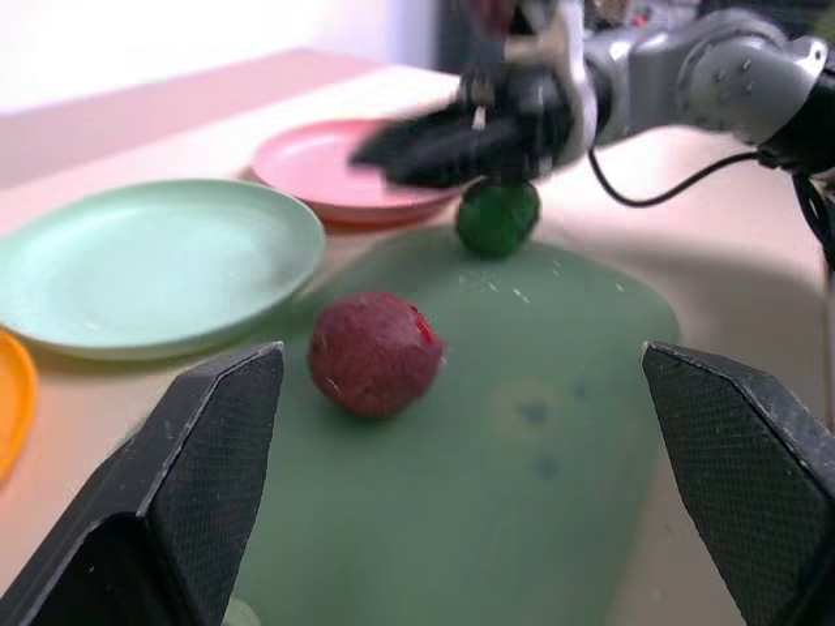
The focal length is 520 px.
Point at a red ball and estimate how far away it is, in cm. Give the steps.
Position in the image: (375, 355)
Opposite edges: (315, 327), (432, 382)
Span in pixels = √((432 − 315)² + (382 − 327)²) = 129 px
Physical span ≈ 5.7 cm
Depth = focal length × physical span / span in pixels = 520 × 5.7 / 129 = 23.0 cm
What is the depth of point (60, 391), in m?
0.245
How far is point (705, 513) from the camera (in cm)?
8.0
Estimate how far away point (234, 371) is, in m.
0.078
